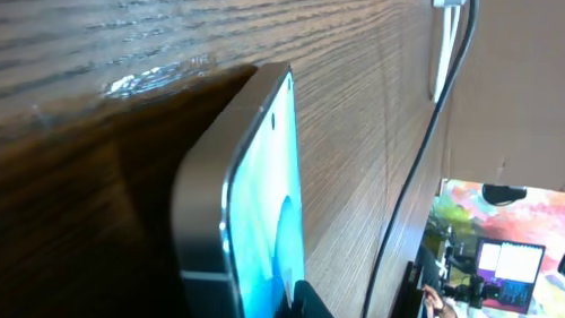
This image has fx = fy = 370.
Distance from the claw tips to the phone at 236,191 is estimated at 5.6cm.
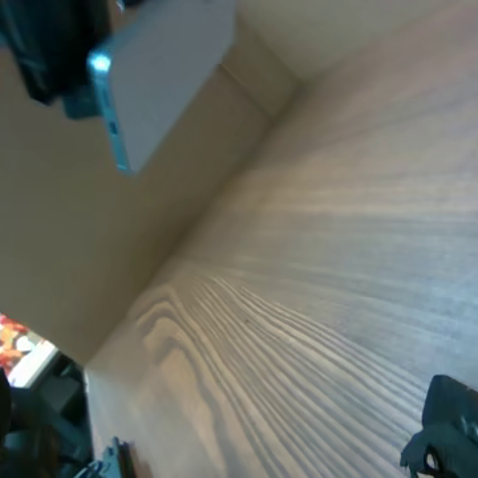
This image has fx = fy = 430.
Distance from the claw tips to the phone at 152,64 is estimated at 17.2cm.
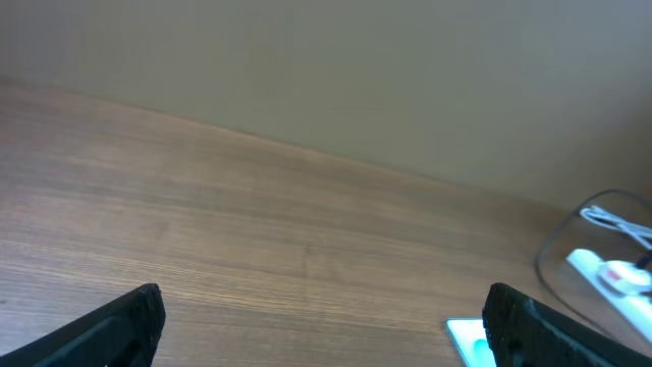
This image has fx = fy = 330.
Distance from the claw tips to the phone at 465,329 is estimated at 34.4cm.
